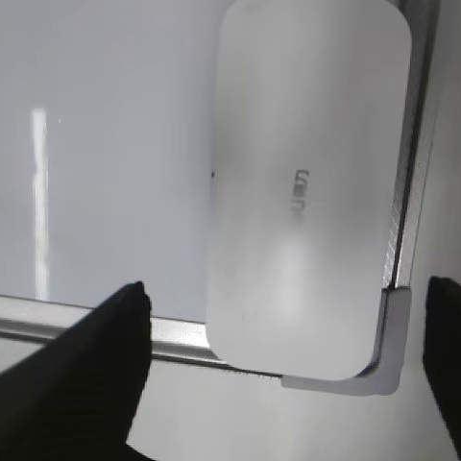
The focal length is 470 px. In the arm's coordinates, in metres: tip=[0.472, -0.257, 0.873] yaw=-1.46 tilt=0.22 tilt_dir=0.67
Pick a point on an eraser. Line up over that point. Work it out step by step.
Eraser: at (302, 182)
Going straight down, the gripper lands at: (299, 250)
Gap right in the image ≈ 0.001 m
Gap up in the image ≈ 0.024 m
Image right, in the arm's axes = (cos(yaw), sin(yaw)) = (cos(-1.46), sin(-1.46)) = (0.111, -0.994)
Image up, in the arm's axes = (-sin(yaw), cos(yaw)) = (0.994, 0.111)
Move = gap right × image right + gap up × image up = 0.001 × (0.111, -0.994) + 0.024 × (0.994, 0.111) = (0.024, 0.002) m
Target = tip + move = (0.472, -0.257) + (0.024, 0.002) = (0.496, -0.255) m
Length of the move = √(0.024² + 0.002²) = 0.024 m
Lined up before moving (within 0.02 m)? 0.024 ≥ 0.02, so no
